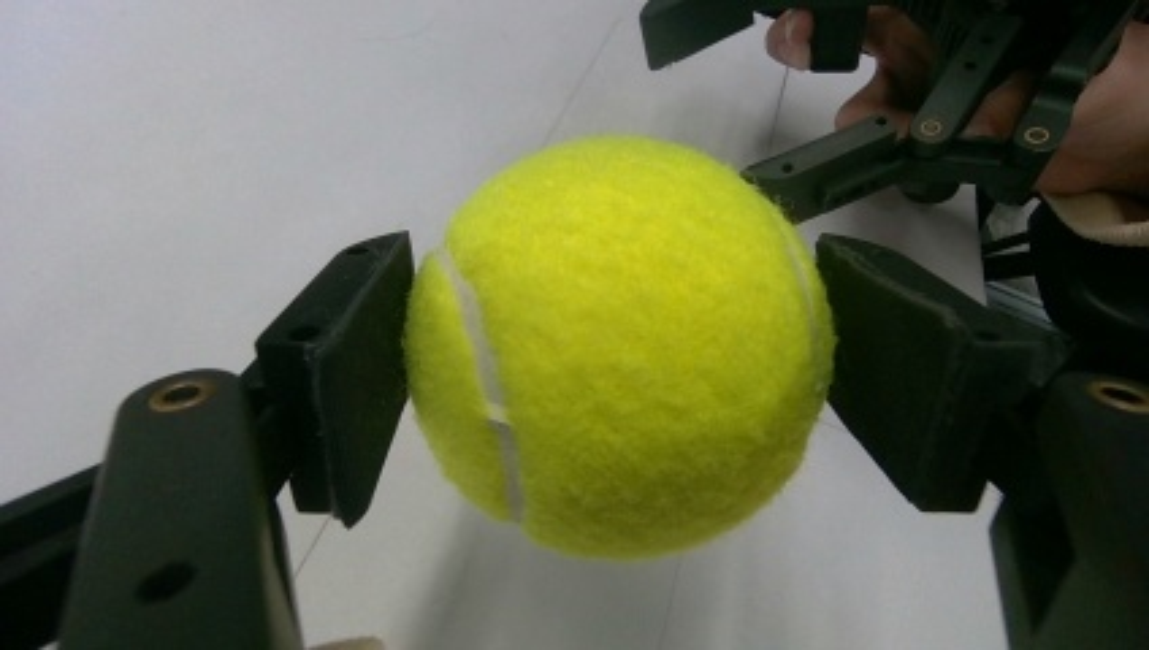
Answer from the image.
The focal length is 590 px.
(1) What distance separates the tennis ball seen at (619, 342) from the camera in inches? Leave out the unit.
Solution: 2.4
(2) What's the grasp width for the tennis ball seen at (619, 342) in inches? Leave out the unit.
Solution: 2.1
